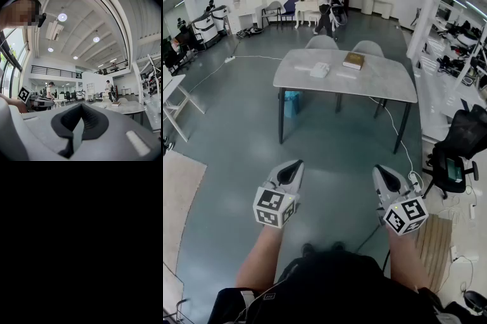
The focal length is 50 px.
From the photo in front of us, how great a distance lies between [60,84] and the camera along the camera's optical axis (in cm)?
612.0

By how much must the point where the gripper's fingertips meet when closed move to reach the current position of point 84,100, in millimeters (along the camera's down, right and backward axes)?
(2284, 497, -5158)

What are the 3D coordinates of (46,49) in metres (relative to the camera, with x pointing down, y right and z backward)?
(-3.837, -4.164, -4.454)

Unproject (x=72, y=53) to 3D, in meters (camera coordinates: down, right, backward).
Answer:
(-3.987, -1.150, -6.408)

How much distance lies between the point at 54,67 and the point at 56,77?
51.59 inches

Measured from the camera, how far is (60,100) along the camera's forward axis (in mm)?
2211

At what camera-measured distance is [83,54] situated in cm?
677.1

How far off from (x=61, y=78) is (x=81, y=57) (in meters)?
4.792

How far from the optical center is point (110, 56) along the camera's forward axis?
5.995 m

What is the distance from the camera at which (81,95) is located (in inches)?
217.83

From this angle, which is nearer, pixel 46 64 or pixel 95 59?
pixel 46 64

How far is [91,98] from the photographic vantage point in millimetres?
5028

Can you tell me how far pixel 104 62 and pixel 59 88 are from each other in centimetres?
791.6

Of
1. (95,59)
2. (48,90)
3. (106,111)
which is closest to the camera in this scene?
(106,111)

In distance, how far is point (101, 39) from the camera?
3.992 m

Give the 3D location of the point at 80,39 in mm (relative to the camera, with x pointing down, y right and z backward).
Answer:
(-4637, 3, -4342)

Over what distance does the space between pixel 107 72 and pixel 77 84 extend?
4.397 m

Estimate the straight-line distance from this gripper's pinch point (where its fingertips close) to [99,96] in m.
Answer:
5.137

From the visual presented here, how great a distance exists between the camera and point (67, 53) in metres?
6.333

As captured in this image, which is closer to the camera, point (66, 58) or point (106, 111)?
point (106, 111)

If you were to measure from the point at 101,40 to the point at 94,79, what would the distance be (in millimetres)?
4740

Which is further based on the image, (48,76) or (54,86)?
(54,86)

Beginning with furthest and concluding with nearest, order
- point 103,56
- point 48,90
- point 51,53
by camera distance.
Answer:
point 103,56
point 51,53
point 48,90

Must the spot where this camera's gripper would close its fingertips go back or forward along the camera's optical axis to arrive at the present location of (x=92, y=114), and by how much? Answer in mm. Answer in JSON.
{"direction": "back", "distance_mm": 38}

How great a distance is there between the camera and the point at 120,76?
494.1 cm

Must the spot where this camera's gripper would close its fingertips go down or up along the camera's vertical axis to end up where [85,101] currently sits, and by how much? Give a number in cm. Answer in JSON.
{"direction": "down", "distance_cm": 220.0}

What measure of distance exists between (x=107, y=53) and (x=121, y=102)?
7141 millimetres
